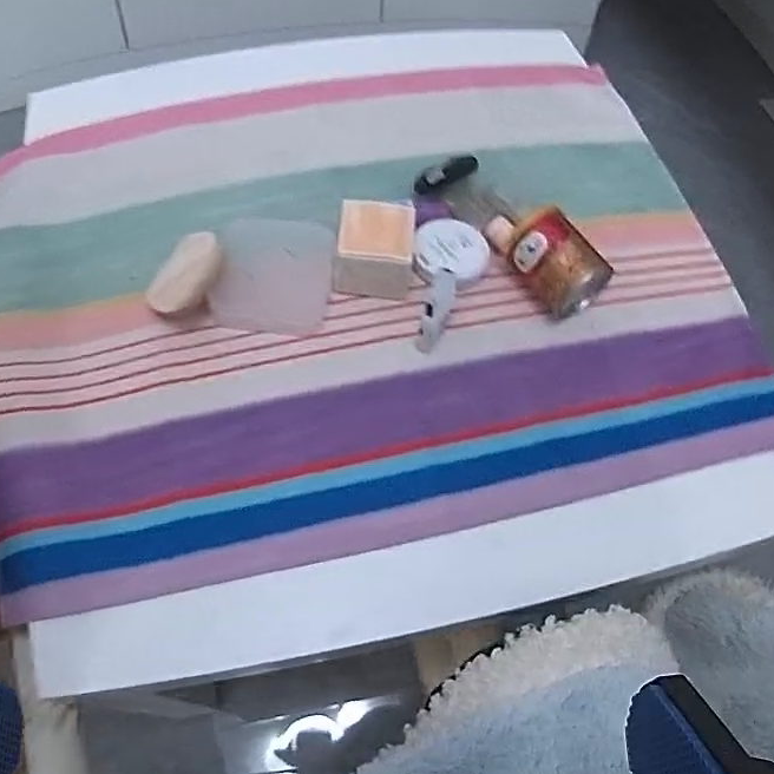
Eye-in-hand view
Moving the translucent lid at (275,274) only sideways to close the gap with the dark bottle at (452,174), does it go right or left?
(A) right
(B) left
A
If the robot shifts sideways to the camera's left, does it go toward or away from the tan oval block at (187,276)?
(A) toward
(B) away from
A
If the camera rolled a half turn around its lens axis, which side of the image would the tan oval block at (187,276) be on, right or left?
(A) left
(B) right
B
